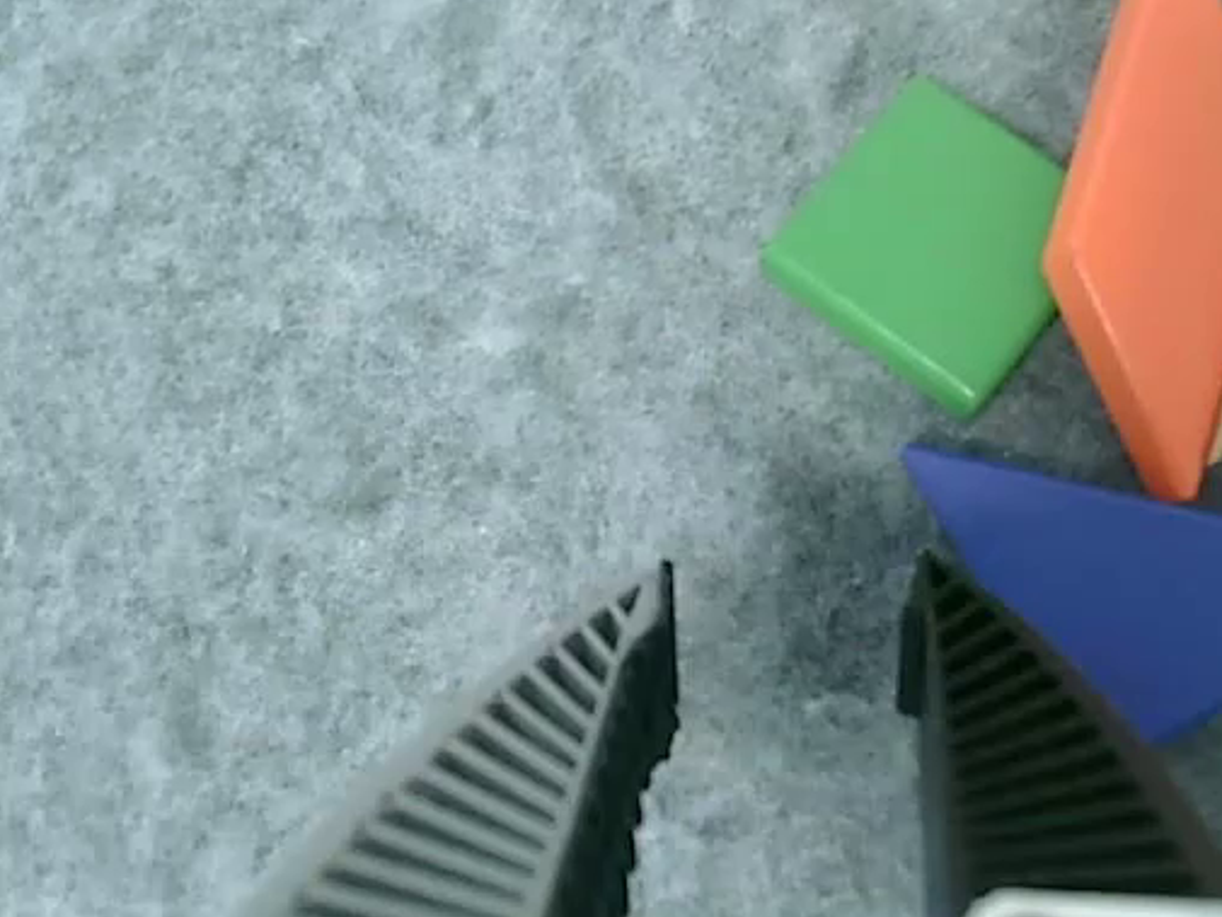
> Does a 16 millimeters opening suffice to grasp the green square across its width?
no
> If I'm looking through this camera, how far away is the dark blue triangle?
121 millimeters
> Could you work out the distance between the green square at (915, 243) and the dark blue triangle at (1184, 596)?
51 millimeters
